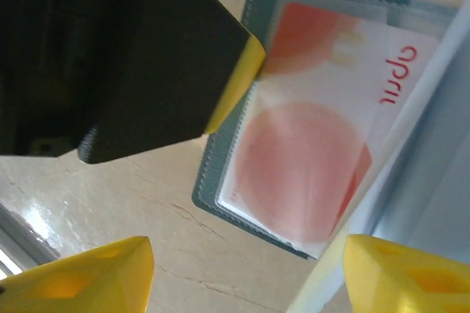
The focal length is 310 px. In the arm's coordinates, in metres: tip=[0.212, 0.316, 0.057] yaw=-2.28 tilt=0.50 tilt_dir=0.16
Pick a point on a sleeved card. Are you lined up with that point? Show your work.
Sleeved card: at (306, 156)
Going straight down, the gripper lands at: (287, 200)
Offset right in the image ≈ 0.009 m
Offset up in the image ≈ 0.021 m
Image right, in the arm's axes = (cos(yaw), sin(yaw)) = (cos(-2.28), sin(-2.28)) = (-0.651, -0.759)
Image up, in the arm's axes = (-sin(yaw), cos(yaw)) = (0.759, -0.651)
Move = offset right × image right + offset up × image up = 0.009 × (-0.651, -0.759) + 0.021 × (0.759, -0.651) = (0.010, -0.021) m
New position = tip + move = (0.212, 0.316) + (0.010, -0.021) = (0.222, 0.295) m
Length of the move = √(0.010² + (-0.021)²) = 0.023 m
Lined up (within 0.02 m)? 0.023 ≥ 0.02, so no
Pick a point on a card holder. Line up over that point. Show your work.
Card holder: at (222, 149)
Going straight down, the gripper lands at: (287, 200)
Offset right in the image ≈ -0.030 m
Offset up in the image ≈ 0.021 m
Image right, in the arm's axes = (cos(yaw), sin(yaw)) = (cos(-2.28), sin(-2.28)) = (-0.651, -0.759)
Image up, in the arm's axes = (-sin(yaw), cos(yaw)) = (0.759, -0.651)
Move = offset right × image right + offset up × image up = -0.030 × (-0.651, -0.759) + 0.021 × (0.759, -0.651) = (0.035, 0.009) m
New position = tip + move = (0.212, 0.316) + (0.035, 0.009) = (0.247, 0.325) m
Length of the move = √(0.035² + 0.009²) = 0.036 m
Lined up already (within 0.02 m)? 0.036 ≥ 0.02, so no
